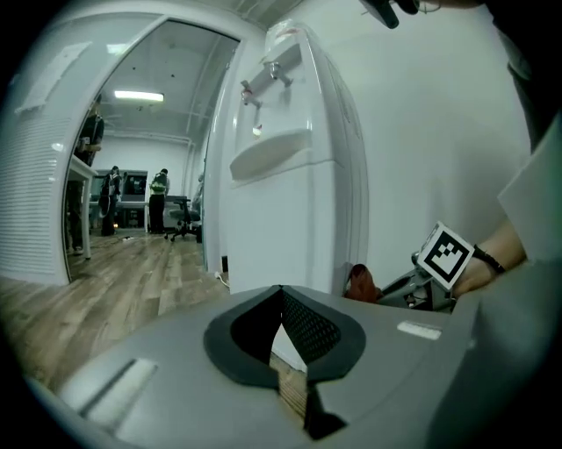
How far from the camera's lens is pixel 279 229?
21.0 cm

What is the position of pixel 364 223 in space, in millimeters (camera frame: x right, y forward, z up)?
(218, 317, 0)

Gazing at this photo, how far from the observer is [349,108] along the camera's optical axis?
265 mm

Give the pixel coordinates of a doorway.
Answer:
[140,174]

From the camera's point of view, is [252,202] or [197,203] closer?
[252,202]

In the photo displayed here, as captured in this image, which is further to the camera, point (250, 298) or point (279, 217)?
point (279, 217)

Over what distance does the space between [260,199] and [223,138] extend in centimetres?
76.0

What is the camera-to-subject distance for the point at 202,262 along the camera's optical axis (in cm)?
88.5

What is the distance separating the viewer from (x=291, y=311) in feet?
0.280

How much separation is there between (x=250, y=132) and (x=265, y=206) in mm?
237

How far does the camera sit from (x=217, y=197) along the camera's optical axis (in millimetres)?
720

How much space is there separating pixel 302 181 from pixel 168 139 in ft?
15.857

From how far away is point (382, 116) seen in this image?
292 mm

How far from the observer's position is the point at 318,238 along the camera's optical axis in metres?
0.167

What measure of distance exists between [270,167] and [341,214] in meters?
0.139

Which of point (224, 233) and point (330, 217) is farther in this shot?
point (224, 233)

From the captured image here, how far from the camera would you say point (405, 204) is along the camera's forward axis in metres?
0.282

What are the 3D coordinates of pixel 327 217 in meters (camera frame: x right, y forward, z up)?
(0.057, 0.158, 0.007)
